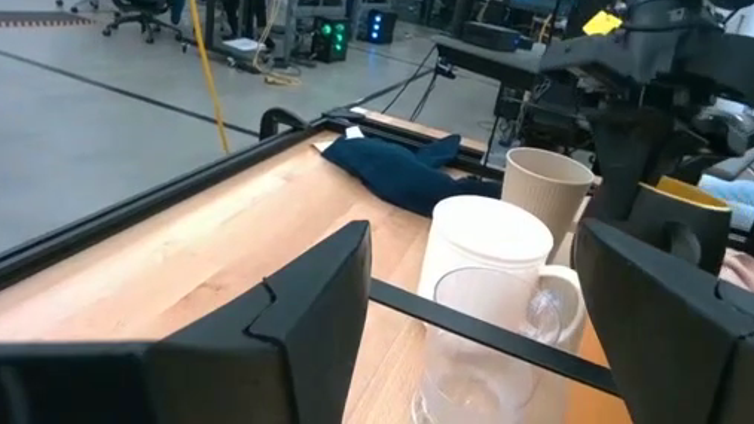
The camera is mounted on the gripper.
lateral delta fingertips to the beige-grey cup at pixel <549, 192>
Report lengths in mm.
right: 87 millimeters

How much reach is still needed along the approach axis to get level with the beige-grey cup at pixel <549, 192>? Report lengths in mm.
272 millimeters

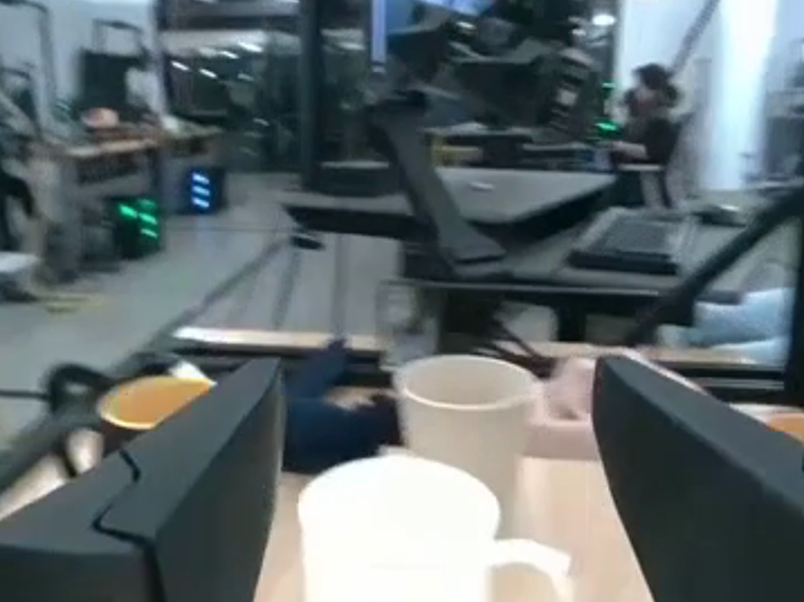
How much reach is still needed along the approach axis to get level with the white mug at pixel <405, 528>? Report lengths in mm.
173 millimeters

